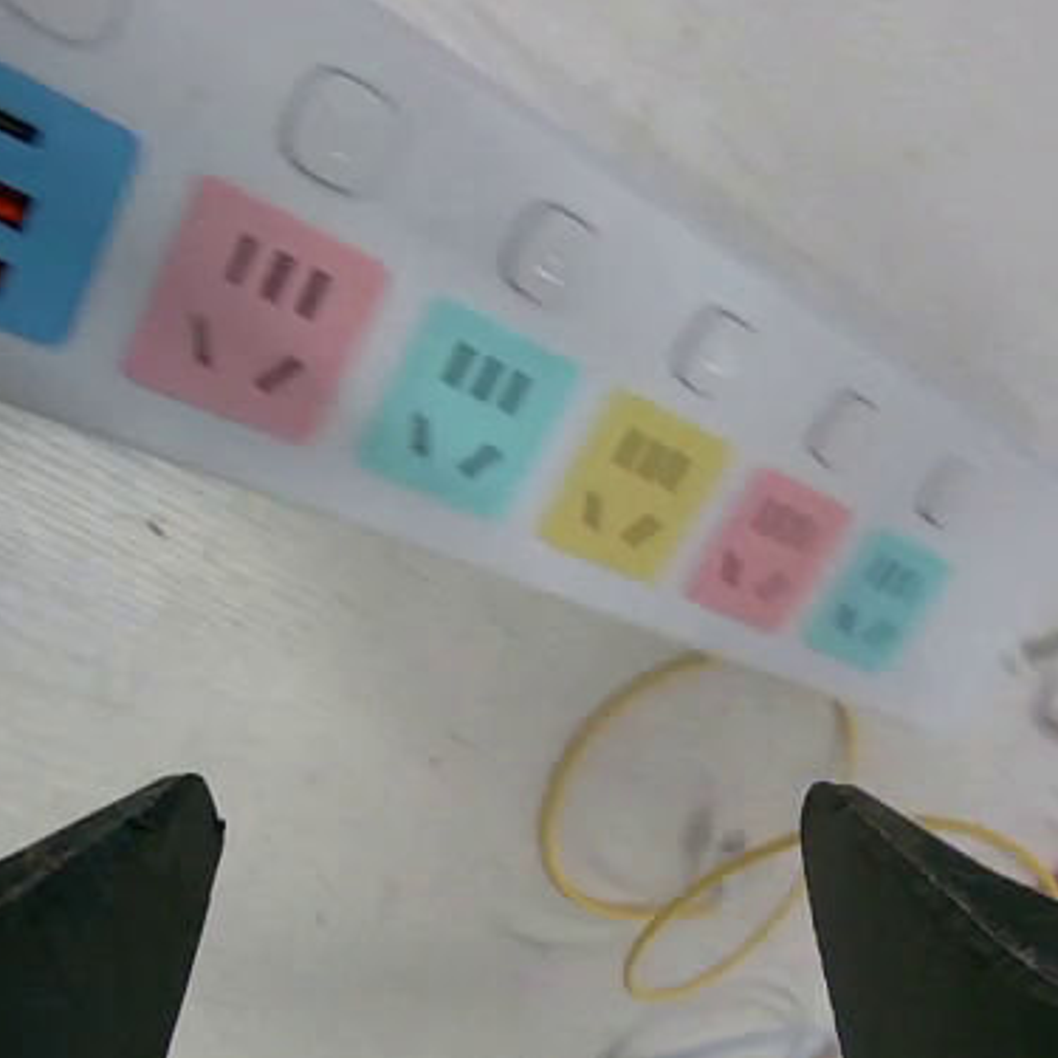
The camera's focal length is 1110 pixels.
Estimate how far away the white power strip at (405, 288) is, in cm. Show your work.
True span ≈ 7.4 cm
Edge pixels: (327, 509), (480, 81)
Span in pixels = sqrt((480 - 327)^2 + (509 - 81)^2) = 455 px
Depth = focal length * true span / span in pixels = 1110 * 7.4 / 455 = 18.1 cm
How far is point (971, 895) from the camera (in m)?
0.100
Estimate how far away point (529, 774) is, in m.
0.300
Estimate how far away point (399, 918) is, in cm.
30.9
